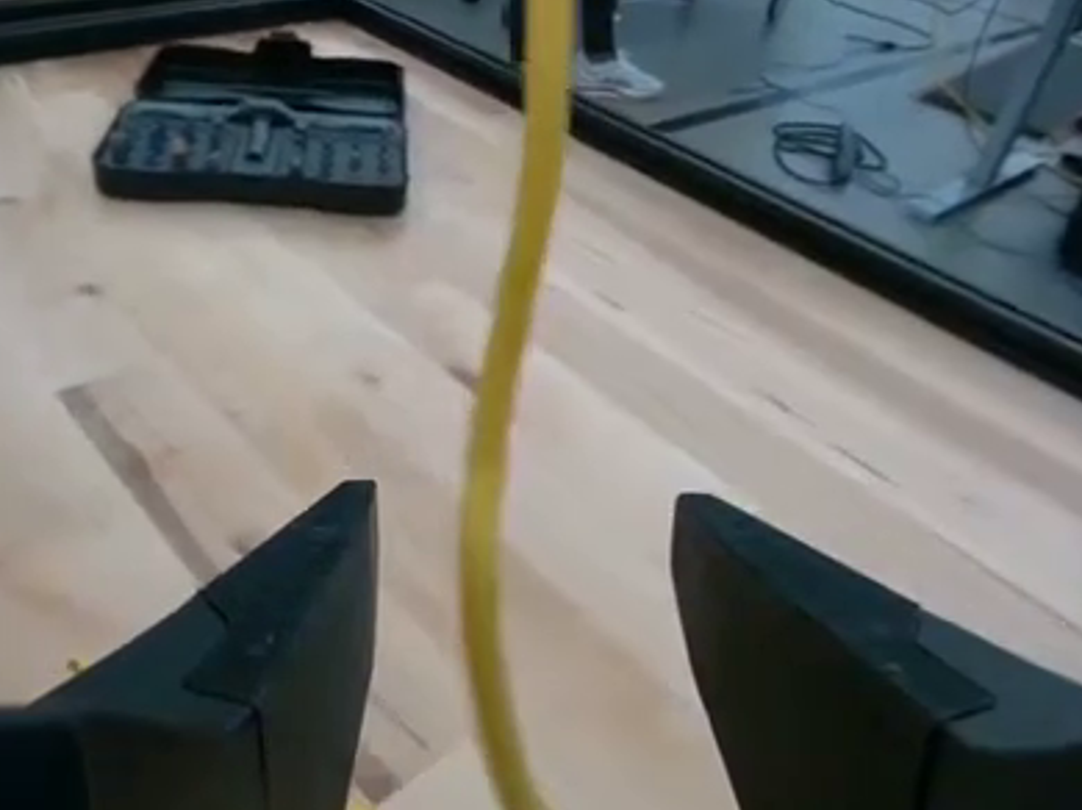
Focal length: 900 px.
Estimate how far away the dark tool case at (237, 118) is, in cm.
48.4
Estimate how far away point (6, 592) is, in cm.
26.2
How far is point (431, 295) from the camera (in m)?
0.410
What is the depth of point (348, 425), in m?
0.334
